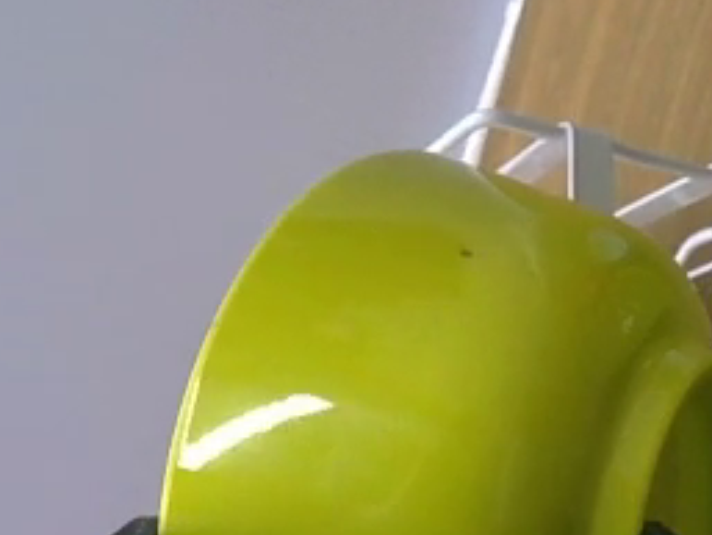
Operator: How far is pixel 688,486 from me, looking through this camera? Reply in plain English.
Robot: Depth: 156 mm.
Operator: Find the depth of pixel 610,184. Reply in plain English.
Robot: The depth is 312 mm.
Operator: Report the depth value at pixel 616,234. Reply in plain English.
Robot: Maybe 148 mm.
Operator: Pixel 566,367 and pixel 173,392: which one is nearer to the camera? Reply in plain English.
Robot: It looks like pixel 566,367 is nearer.
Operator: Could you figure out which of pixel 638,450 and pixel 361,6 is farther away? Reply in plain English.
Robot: The more distant is pixel 361,6.
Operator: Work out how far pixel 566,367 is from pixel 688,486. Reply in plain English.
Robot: Just about 44 mm.
